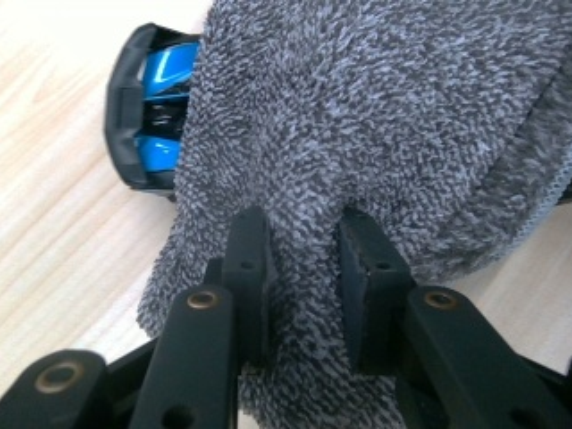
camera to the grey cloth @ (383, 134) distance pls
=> 9.7 cm.
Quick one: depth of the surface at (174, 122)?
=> 14.6 cm.
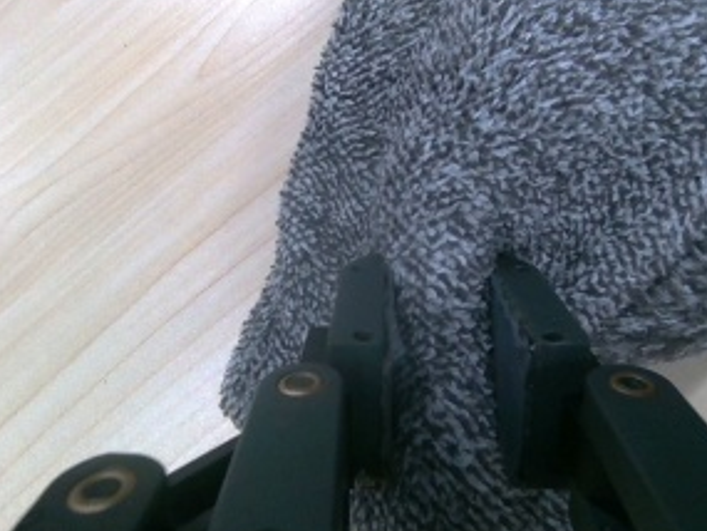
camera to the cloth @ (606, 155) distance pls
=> 9.2 cm.
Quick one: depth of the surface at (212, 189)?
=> 17.8 cm.
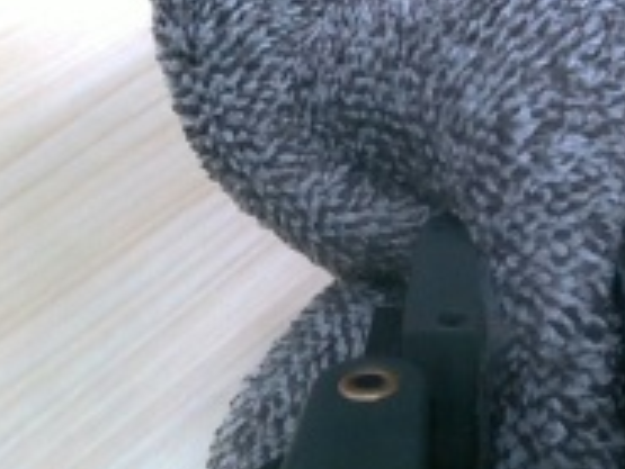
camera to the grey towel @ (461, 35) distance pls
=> 9.5 cm.
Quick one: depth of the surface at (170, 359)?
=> 22.8 cm.
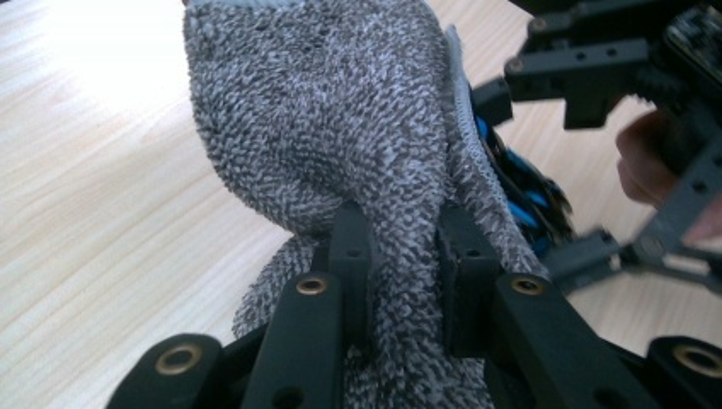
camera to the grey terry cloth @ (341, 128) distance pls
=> 9.6 cm.
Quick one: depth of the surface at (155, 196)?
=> 23.8 cm.
